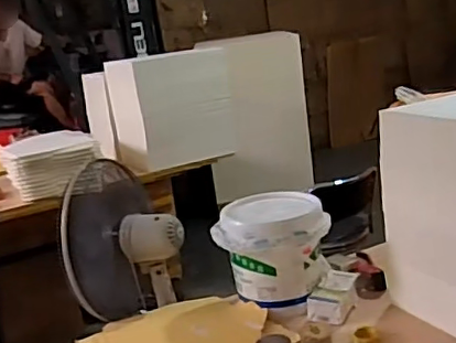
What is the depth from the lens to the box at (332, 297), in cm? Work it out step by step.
Edges: (332, 269), (332, 326)
Real size across the line of sight: about 13.5 cm
Size in pixels = 326 - 269 = 57 px
Focal length: about 620 px
Distance from the camera = focal length * real size / size in pixels = 620 * 13.5 / 57 = 146.8 cm
